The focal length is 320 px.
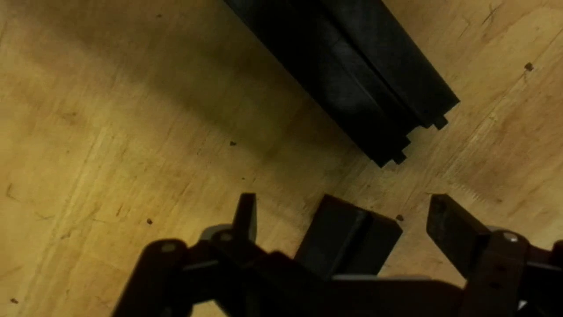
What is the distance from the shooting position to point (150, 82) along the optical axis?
0.22 meters

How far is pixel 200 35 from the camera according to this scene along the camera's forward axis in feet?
0.69

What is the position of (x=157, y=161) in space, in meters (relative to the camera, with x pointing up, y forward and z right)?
(-0.001, 0.238, -0.092)

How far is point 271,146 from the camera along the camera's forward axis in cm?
23.6

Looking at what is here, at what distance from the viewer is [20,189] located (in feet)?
0.80

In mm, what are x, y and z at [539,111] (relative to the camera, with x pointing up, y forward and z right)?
(36, 232, 185)

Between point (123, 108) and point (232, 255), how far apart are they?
0.552 feet

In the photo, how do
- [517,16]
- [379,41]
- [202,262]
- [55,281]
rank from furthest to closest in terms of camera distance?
[55,281] > [517,16] > [379,41] > [202,262]

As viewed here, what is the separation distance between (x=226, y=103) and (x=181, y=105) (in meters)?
0.03

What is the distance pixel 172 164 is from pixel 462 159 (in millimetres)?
217

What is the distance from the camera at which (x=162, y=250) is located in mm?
103

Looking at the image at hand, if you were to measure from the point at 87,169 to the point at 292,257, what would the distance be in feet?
0.56

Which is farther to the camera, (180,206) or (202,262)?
(180,206)

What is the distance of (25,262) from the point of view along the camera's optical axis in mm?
262

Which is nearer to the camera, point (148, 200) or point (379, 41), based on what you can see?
point (379, 41)

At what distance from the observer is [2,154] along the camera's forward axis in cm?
23.4

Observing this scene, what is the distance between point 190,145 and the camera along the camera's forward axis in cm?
23.5

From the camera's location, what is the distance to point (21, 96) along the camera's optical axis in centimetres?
22.1

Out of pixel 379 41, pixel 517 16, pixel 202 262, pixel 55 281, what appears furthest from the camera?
pixel 55 281

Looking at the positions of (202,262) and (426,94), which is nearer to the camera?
(202,262)

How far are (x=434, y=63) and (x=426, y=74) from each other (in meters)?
0.04

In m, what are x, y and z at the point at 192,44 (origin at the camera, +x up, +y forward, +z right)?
(0.077, 0.213, -0.060)

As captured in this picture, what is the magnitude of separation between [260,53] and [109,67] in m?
0.10
